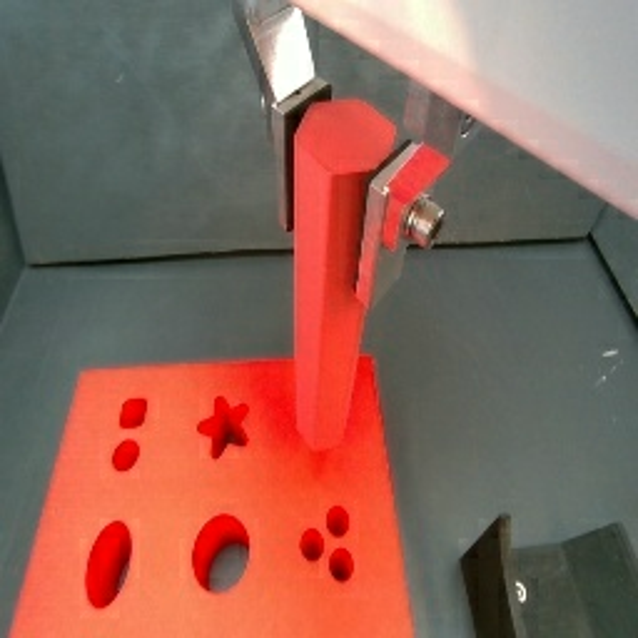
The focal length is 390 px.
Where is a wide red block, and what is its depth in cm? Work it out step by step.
Position in the image: (220, 462)
Edge pixels: (48, 498), (392, 498)
Size in the image = 392 − 48 = 344 px
Actual size ≈ 22.7 cm
Depth = focal length × actual size / size in the image = 390 × 22.7 / 344 = 25.7 cm
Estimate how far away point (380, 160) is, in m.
0.119
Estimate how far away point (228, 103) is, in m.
0.404
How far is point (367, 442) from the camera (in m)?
0.278
